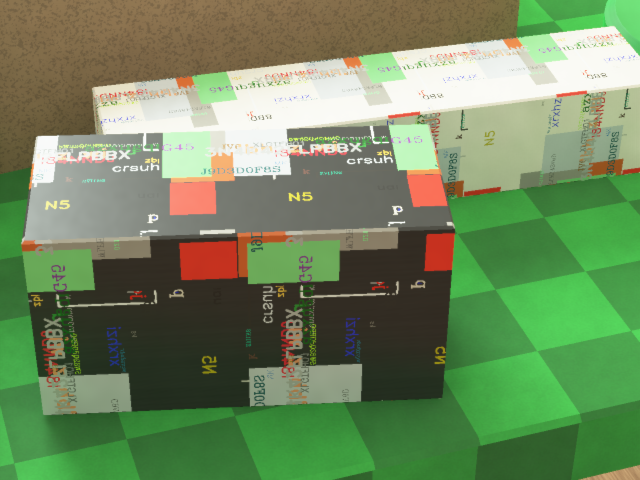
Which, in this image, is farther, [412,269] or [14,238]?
[14,238]

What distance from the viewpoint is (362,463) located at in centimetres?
47.5

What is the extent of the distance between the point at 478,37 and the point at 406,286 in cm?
22.3

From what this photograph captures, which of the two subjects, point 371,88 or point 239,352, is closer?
point 239,352

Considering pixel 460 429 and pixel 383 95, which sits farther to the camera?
pixel 383 95

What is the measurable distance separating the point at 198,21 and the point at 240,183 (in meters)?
0.144

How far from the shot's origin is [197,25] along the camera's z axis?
1.973ft

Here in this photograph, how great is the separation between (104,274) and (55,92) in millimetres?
152

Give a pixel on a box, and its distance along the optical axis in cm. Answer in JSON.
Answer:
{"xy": [238, 268], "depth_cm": 46.1}

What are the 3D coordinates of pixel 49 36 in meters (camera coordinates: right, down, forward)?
(-0.100, -0.076, 0.577)

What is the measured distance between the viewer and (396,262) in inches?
18.27

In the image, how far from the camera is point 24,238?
0.451m

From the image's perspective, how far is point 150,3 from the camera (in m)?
0.587

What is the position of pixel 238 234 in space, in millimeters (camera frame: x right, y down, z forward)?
(-24, -2, 454)

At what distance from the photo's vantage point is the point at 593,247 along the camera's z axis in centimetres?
56.6

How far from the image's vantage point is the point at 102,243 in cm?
45.2

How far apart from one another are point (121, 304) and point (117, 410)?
0.043 m

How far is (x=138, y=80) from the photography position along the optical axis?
60.4 cm
